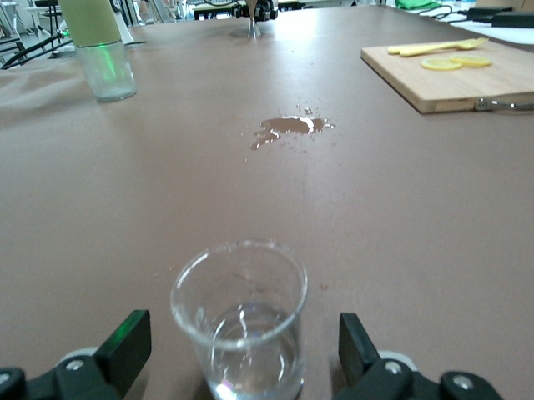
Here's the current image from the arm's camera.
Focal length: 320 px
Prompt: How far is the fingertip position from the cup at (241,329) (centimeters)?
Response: 0.8

